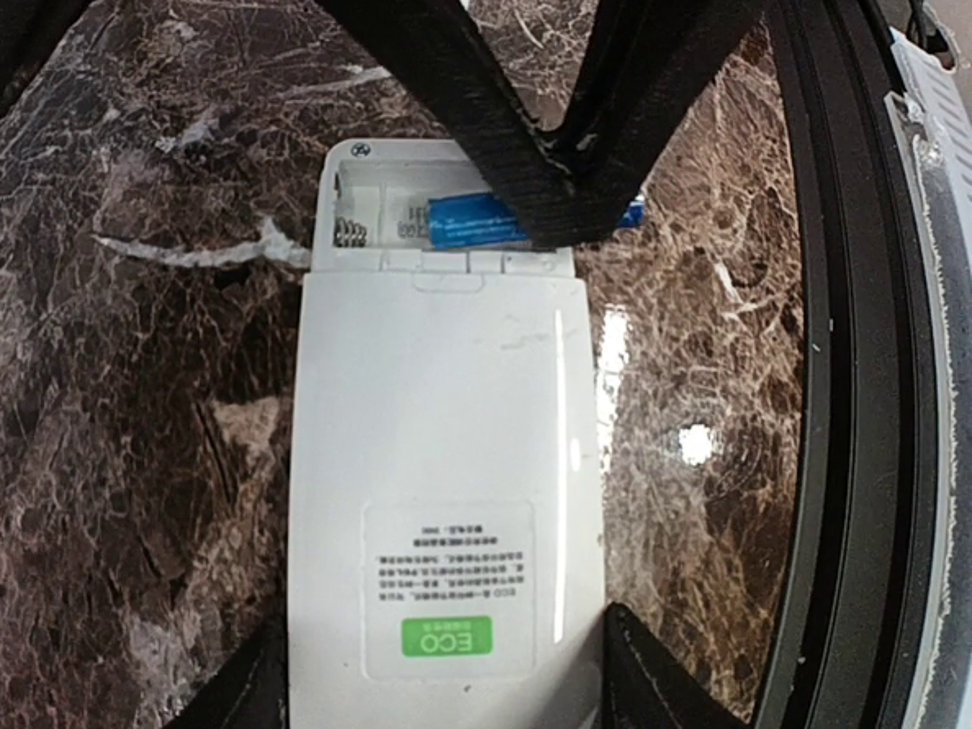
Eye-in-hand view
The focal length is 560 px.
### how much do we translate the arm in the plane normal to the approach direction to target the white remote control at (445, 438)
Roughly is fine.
Left 1 millimetre; up 34 millimetres.

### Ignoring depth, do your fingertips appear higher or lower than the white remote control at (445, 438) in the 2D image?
The fingertips are lower in the 2D image.

